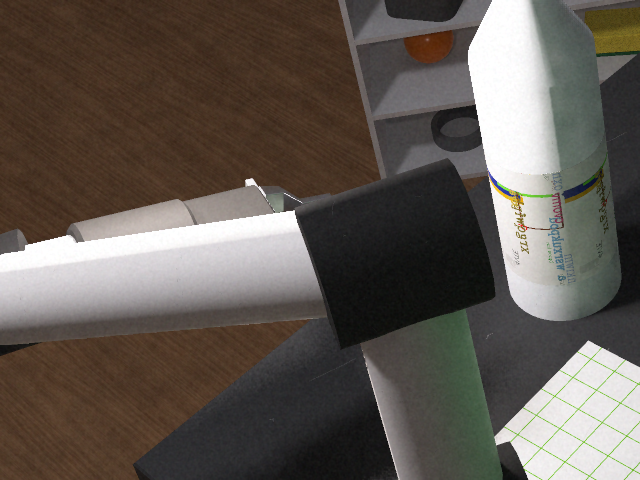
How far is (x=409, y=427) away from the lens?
0.928 metres

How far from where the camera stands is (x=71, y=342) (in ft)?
9.087

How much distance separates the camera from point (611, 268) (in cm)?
132.9

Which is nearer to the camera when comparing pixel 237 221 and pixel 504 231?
pixel 237 221

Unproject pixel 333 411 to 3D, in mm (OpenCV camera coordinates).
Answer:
(10, 130, 1324)

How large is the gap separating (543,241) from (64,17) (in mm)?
2263

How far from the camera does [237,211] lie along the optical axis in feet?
3.903

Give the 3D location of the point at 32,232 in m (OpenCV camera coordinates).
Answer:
(-0.488, -0.013, 2.975)

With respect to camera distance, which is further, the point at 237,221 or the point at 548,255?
the point at 548,255

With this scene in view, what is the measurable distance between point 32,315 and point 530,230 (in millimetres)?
400

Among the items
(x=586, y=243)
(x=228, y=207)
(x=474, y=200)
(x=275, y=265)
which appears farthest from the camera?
(x=474, y=200)

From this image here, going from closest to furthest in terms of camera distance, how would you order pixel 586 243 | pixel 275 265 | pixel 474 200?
pixel 275 265, pixel 586 243, pixel 474 200

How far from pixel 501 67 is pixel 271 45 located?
205.0 centimetres

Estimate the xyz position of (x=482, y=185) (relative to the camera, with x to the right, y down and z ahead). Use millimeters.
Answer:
(136, -46, 1467)

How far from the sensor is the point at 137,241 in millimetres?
1000

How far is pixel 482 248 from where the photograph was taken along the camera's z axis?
851mm

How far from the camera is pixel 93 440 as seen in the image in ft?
8.577

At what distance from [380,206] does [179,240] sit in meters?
0.156

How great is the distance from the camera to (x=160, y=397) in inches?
104.28

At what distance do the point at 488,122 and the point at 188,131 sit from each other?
189.1 cm

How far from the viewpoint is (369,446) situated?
1294 mm

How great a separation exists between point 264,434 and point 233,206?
21.3 centimetres

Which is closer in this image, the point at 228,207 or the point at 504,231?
the point at 228,207
